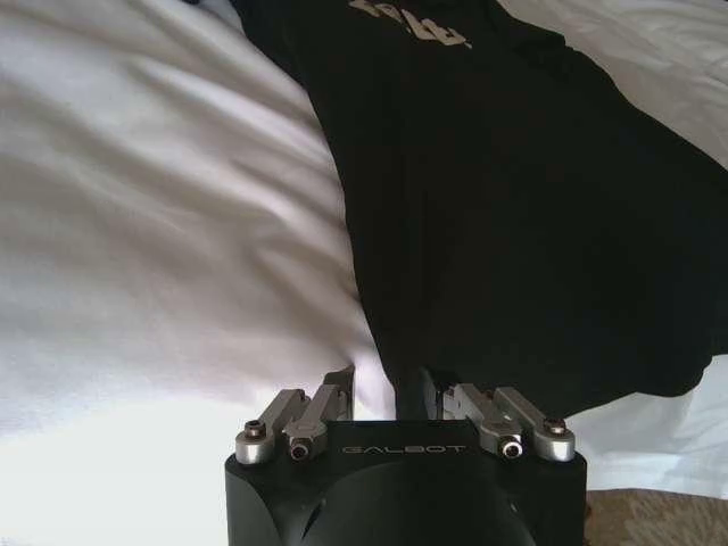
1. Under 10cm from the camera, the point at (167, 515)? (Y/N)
N
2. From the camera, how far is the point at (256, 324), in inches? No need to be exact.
Approx. 9in
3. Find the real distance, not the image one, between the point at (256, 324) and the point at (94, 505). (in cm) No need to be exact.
Approx. 10cm
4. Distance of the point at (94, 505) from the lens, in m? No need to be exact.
Approx. 0.18m
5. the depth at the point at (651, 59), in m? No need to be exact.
Approx. 0.79m
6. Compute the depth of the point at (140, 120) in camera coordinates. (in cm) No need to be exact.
Approx. 25cm
